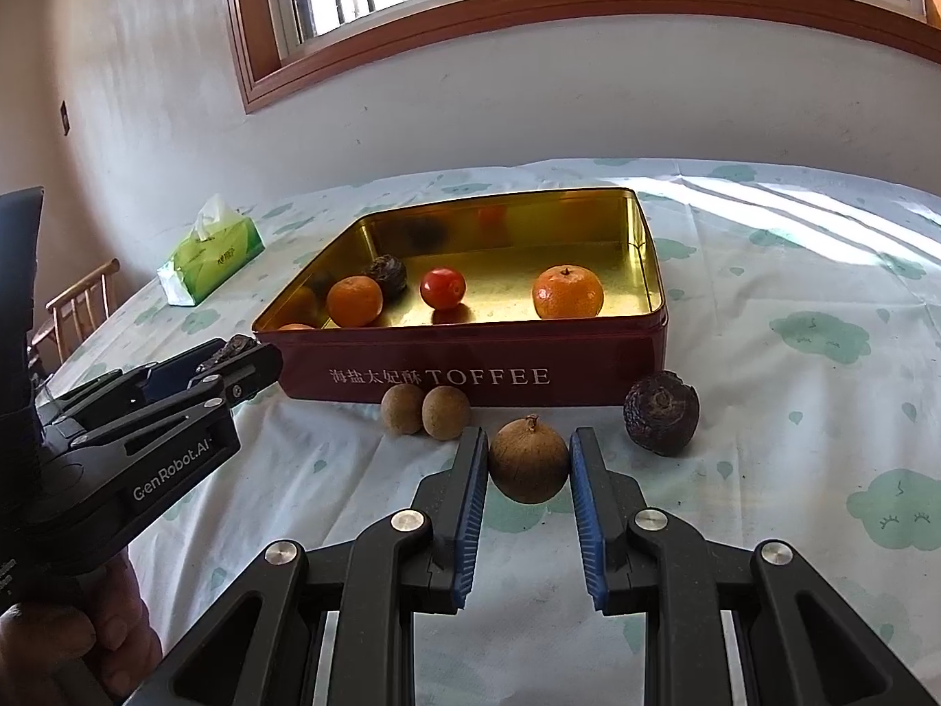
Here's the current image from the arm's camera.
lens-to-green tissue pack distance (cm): 42.0
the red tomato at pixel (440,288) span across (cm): 3.1
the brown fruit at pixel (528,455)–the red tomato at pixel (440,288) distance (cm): 18.6
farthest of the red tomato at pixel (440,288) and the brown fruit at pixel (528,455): red tomato
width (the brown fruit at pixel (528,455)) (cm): 2.3
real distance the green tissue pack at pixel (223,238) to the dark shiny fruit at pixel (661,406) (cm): 52.6
